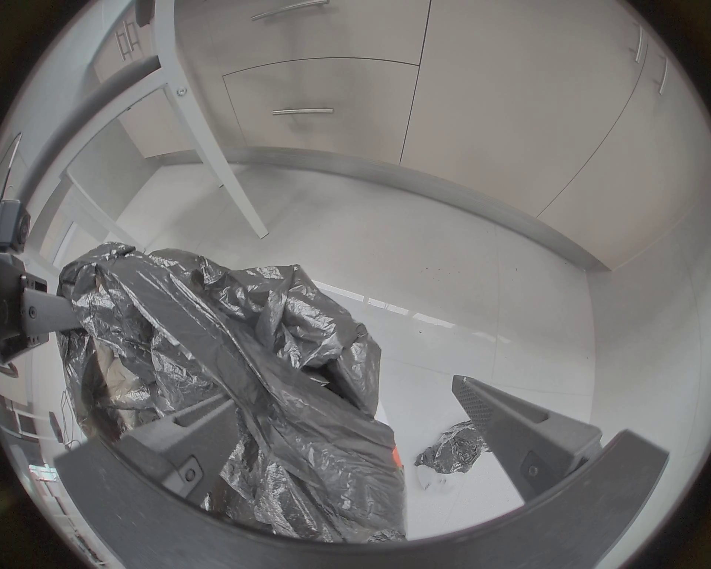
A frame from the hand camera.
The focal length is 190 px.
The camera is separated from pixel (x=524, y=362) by 339 mm.
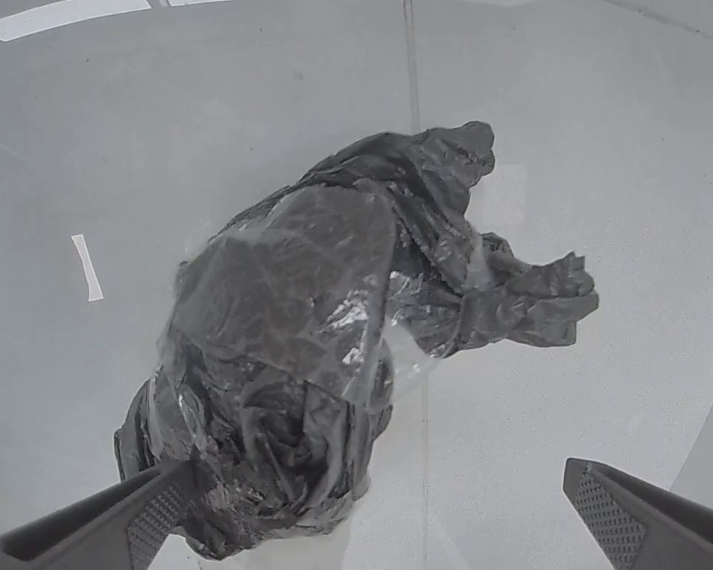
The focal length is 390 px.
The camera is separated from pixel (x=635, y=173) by 195 mm.
